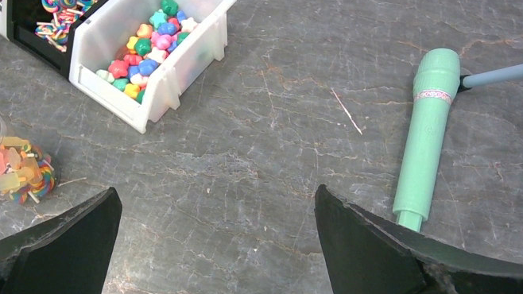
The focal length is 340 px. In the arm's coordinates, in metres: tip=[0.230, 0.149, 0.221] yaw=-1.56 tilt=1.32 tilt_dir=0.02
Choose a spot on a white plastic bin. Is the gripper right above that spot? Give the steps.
White plastic bin: pixel (213, 1)
Going straight down, the gripper lands at: (230, 264)
Error right in the image ≈ -0.014 m
Error up in the image ≈ 0.287 m
Image right, in the arm's axes = (cos(yaw), sin(yaw)) = (cos(-1.56), sin(-1.56)) = (0.011, -1.000)
Image up, in the arm's axes = (-sin(yaw), cos(yaw)) = (1.000, 0.011)
Move = error right × image right + error up × image up = -0.014 × (0.011, -1.000) + 0.287 × (1.000, 0.011) = (0.287, 0.017) m
Goal = tip + move = (0.230, 0.149) + (0.287, 0.017) = (0.517, 0.166) m
Distance to move = √(0.287² + 0.017²) = 0.288 m
Lined up (within 0.02 m)? 0.288 ≥ 0.02, so no
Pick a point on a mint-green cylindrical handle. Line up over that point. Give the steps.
Mint-green cylindrical handle: pixel (438, 74)
Going straight down, the gripper lands at: (230, 264)
Error right in the image ≈ 0.231 m
Error up in the image ≈ 0.192 m
Image right, in the arm's axes = (cos(yaw), sin(yaw)) = (cos(-1.56), sin(-1.56)) = (0.011, -1.000)
Image up, in the arm's axes = (-sin(yaw), cos(yaw)) = (1.000, 0.011)
Move = error right × image right + error up × image up = 0.231 × (0.011, -1.000) + 0.192 × (1.000, 0.011) = (0.195, -0.229) m
Goal = tip + move = (0.230, 0.149) + (0.195, -0.229) = (0.425, -0.080) m
Distance to move = √(0.195² + (-0.229)²) = 0.301 m
Lined up before the move (within 0.02 m)? 0.301 ≥ 0.02, so no
